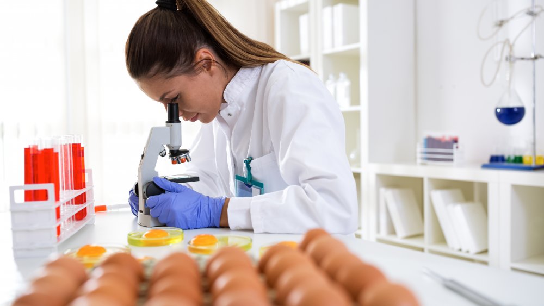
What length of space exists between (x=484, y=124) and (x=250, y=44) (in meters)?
1.65

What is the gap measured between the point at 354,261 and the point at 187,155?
0.75 metres

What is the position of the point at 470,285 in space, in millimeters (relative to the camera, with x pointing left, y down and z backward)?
(-287, 191, -652)

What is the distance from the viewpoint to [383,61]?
267cm

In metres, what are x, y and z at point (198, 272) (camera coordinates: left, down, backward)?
(0.10, 0.16, -0.59)

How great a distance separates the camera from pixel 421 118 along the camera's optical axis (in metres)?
2.84

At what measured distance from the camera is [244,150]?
146cm

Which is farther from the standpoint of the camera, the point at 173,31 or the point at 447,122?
the point at 447,122

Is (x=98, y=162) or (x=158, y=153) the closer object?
(x=158, y=153)

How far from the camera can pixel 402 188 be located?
258 cm

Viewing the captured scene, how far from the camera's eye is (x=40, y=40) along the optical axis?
2.82m

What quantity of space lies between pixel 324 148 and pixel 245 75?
39 centimetres

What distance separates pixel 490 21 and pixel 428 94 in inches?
21.0

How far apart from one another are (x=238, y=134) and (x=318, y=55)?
1.71 meters

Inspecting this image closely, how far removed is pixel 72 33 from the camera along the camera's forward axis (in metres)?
2.96

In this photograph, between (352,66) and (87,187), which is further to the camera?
(352,66)

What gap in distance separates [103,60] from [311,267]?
114 inches

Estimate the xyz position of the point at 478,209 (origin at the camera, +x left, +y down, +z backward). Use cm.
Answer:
(-102, 28, -221)

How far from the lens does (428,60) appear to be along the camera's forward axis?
9.11 ft

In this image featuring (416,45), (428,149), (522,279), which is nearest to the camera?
(522,279)

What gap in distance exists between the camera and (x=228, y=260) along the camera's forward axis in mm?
571

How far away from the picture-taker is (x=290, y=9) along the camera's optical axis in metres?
3.35

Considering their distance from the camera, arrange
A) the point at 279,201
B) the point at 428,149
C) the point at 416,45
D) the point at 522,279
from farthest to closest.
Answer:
the point at 416,45 > the point at 428,149 > the point at 279,201 > the point at 522,279
